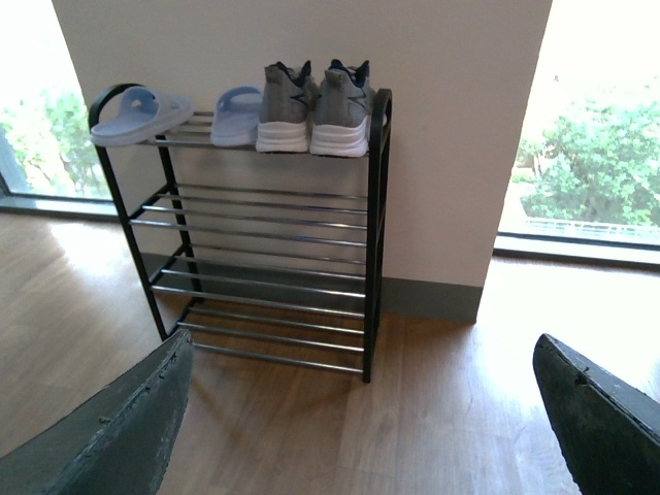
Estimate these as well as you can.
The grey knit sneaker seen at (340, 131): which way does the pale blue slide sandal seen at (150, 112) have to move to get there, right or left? right
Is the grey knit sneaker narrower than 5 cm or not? no
